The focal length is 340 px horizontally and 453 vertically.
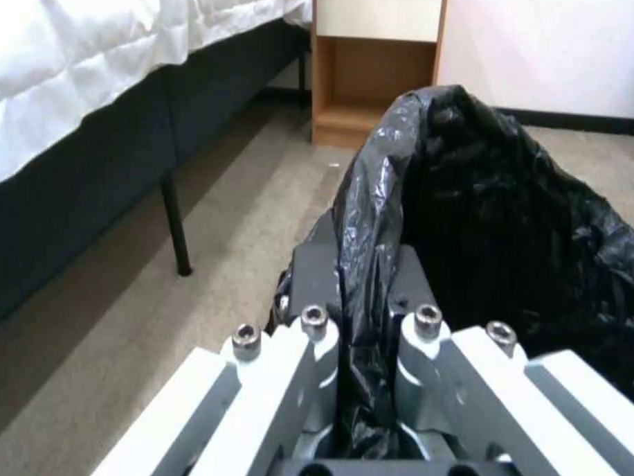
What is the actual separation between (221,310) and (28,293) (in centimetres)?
31.7

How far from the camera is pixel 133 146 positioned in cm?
50.2

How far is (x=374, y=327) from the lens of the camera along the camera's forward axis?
0.099 metres

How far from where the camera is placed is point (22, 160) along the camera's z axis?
11.22 inches

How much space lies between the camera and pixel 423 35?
3.237 feet

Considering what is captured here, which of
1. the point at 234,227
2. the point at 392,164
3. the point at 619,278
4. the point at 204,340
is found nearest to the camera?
the point at 392,164

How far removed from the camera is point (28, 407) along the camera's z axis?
502 mm

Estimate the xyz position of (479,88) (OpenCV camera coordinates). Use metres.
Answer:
(0.646, -0.447, 1.342)

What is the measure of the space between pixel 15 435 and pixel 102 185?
11.66 inches

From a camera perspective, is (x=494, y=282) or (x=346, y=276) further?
(x=494, y=282)

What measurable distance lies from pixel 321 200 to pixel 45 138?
26.89 inches

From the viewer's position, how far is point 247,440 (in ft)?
0.201

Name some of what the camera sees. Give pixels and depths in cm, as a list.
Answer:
- liner [484,219]: 19.7 cm

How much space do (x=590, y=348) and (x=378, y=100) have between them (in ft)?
4.013

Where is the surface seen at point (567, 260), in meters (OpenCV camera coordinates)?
(0.159, 0.011, 0.213)

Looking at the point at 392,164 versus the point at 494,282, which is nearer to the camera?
the point at 392,164

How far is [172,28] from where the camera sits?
1.533ft

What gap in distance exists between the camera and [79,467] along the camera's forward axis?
450mm
